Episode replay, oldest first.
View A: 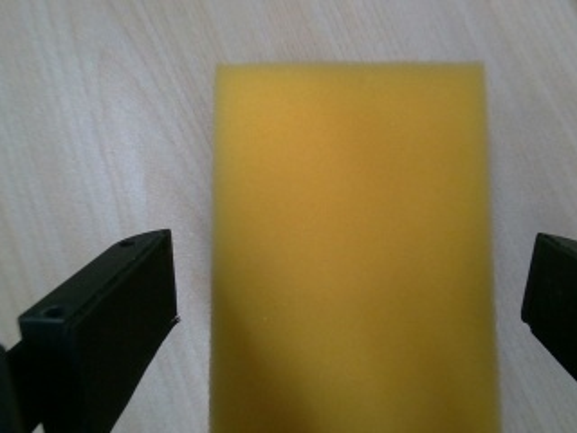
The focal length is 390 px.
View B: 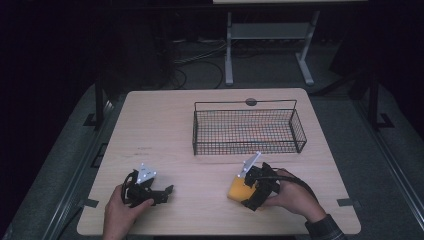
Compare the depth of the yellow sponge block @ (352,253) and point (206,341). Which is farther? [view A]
Point (206,341).
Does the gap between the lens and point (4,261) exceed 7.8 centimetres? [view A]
Yes.
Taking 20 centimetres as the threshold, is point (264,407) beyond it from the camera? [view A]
No.
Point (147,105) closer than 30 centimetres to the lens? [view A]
Yes.
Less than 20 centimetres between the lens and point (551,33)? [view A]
Yes.
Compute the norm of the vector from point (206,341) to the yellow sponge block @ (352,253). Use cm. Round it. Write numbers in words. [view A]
Six centimetres.
